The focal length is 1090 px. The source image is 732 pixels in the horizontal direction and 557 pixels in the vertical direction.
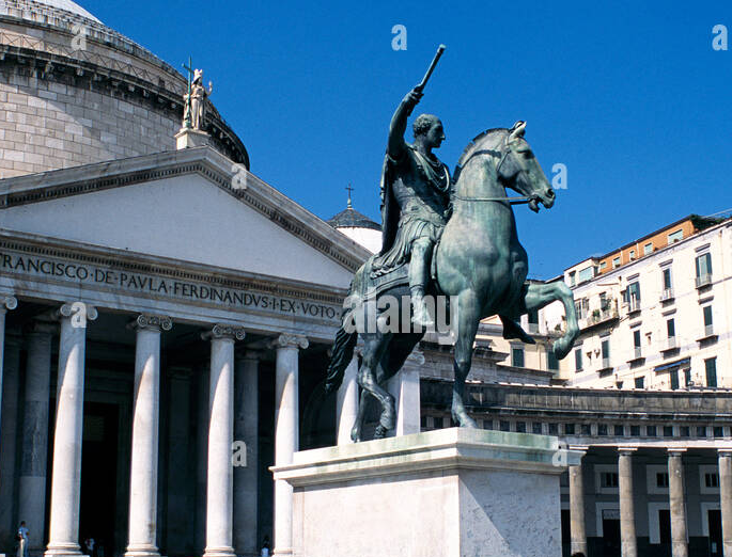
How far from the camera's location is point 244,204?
4140cm

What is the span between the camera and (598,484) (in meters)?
56.0

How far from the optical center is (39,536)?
34891 millimetres

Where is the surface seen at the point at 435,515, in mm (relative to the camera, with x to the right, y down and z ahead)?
(705, 2410, 10918)

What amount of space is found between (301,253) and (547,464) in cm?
3139

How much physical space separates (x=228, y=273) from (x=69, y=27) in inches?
761

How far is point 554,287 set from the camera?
1255cm

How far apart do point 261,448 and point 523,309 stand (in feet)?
112

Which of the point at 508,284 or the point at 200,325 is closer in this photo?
the point at 508,284

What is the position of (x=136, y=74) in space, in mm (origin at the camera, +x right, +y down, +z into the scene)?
(-10732, -9518, 52498)

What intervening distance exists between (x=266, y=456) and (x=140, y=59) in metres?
21.0

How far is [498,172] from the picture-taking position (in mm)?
12479

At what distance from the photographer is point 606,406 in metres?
51.0

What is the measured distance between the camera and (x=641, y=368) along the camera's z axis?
63.8 m

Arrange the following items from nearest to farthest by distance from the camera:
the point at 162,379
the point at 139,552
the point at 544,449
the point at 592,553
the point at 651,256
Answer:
the point at 544,449
the point at 139,552
the point at 162,379
the point at 592,553
the point at 651,256

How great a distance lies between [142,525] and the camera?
118 ft

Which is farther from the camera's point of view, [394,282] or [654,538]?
[654,538]

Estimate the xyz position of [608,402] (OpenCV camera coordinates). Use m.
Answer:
(11.47, 5.87, 51.01)

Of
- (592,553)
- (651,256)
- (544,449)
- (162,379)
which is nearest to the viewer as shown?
(544,449)

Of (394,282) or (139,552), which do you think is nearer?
(394,282)

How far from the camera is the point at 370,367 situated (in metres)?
13.1

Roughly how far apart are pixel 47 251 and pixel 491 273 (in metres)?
27.0

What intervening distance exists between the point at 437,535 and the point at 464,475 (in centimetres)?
68
